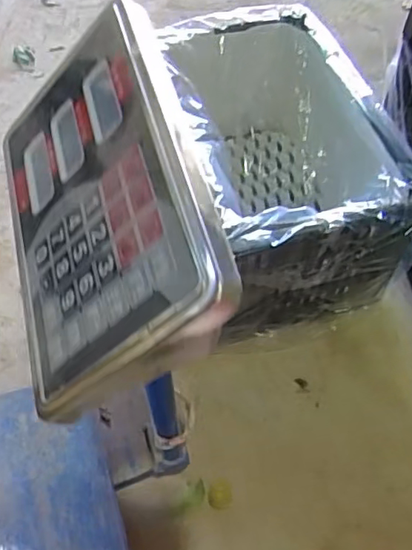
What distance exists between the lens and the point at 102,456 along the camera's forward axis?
2.653 feet

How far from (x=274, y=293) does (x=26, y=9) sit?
3.727 feet

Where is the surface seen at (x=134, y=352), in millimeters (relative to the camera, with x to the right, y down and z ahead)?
(-37, 40, 287)

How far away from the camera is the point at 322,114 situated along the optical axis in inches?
43.59

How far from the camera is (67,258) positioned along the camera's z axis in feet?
1.093

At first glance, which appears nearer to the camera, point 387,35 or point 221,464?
point 221,464

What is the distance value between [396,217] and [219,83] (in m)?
0.494

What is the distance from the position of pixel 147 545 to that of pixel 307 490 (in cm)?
25.6

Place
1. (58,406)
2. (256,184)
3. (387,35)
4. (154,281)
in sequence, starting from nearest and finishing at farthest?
(154,281)
(58,406)
(256,184)
(387,35)

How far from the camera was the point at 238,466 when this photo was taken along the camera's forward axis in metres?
0.874

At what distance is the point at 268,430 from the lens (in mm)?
907

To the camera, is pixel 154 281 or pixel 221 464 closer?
pixel 154 281

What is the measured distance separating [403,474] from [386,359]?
191 millimetres

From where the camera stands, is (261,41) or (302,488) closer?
(302,488)

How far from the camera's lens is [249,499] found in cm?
84.8

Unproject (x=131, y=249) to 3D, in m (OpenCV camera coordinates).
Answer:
(-0.039, -0.014, 0.297)

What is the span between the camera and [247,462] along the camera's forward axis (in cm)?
87.8

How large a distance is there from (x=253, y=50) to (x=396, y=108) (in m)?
0.289

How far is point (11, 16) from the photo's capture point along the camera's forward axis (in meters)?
1.514

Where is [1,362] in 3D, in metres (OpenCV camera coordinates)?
(-0.363, 0.155, 0.985)

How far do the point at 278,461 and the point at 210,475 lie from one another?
0.111 metres

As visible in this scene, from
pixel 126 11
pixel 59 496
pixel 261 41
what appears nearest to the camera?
pixel 126 11

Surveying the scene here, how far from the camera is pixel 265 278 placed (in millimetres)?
829
